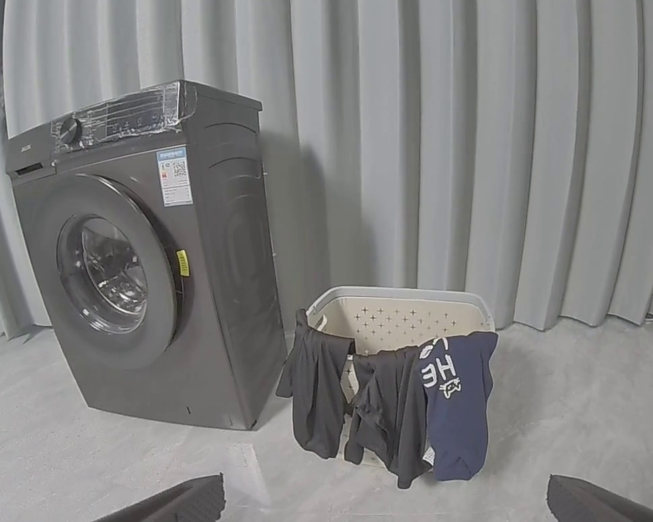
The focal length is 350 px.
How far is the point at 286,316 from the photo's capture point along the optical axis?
1.325m

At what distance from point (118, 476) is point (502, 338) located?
1.301 metres

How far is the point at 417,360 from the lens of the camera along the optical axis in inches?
22.28

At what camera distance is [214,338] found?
76.7 cm

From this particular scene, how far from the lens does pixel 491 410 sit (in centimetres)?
83.3

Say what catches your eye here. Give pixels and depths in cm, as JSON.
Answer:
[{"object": "dark grey washing machine", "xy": [137, 254], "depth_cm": 70.4}, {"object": "white laundry basket", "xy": [399, 306], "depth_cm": 82.7}]

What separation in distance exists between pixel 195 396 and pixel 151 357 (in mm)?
158

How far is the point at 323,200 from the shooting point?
117.0cm

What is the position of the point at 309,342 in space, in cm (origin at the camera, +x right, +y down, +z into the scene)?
(-3.2, 14.7, 62.5)

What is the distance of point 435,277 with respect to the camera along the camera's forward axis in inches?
47.58

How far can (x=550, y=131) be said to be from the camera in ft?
3.294

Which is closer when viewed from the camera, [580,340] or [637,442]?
[637,442]

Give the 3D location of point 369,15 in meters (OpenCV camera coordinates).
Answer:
(0.115, -0.799, 1.019)

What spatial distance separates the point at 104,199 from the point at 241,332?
427mm

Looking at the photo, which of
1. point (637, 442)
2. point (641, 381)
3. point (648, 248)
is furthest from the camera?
point (648, 248)

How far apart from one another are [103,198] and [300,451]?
2.361 ft

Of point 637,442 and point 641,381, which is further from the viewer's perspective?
point 641,381

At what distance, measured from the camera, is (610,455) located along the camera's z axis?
59.2 cm
